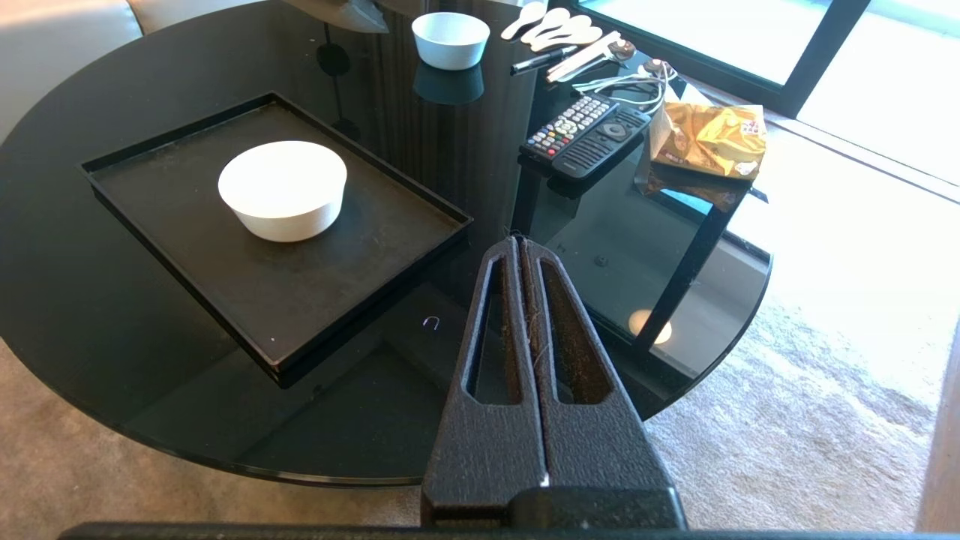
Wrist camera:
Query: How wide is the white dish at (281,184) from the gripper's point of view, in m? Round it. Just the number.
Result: 0.11
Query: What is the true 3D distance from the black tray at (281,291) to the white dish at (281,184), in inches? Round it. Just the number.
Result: 4
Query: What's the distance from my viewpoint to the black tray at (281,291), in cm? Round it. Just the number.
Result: 45
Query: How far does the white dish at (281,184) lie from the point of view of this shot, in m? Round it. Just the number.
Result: 0.48
